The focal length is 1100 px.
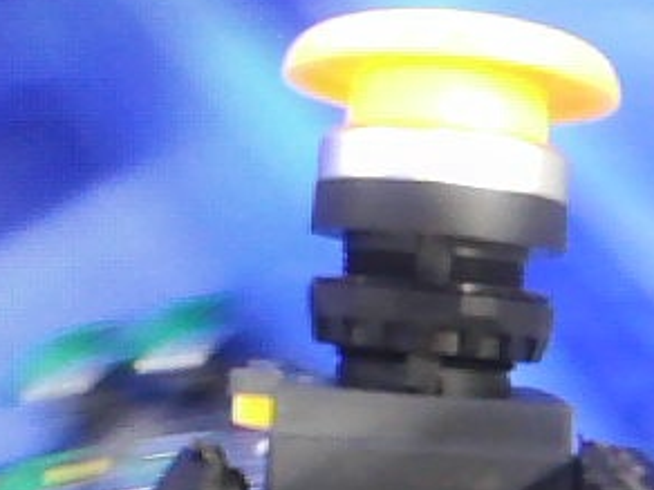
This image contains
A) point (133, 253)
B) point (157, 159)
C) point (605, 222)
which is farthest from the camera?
point (133, 253)

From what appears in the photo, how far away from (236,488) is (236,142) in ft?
0.626

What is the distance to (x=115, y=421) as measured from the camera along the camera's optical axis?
15.06 inches

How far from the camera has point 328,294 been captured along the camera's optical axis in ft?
0.399

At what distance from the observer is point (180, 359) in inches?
15.43

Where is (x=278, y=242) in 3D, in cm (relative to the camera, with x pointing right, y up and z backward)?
(-1.4, 0.1, -31.5)

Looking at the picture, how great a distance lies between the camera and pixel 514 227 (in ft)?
0.375

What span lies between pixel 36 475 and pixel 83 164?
5.58 inches

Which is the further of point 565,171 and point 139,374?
point 139,374

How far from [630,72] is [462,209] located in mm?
403

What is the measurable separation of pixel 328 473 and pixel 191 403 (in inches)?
10.99

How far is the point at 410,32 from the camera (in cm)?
11.2

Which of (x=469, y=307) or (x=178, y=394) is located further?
(x=178, y=394)

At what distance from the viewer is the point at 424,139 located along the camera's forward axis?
0.114m

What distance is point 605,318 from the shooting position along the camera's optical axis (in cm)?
30.3

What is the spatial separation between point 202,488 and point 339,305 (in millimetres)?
24

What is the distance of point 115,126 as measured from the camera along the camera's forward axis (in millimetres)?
409

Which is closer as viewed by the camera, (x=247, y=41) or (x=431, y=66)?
(x=431, y=66)

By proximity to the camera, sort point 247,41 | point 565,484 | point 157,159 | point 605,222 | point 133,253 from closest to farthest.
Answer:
point 565,484
point 605,222
point 247,41
point 157,159
point 133,253

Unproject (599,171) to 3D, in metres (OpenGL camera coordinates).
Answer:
(0.069, 0.019, -0.274)

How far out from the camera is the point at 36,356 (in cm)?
39.1

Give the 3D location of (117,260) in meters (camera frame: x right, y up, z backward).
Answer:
(-0.083, -0.006, -0.442)

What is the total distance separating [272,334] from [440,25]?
0.280 m
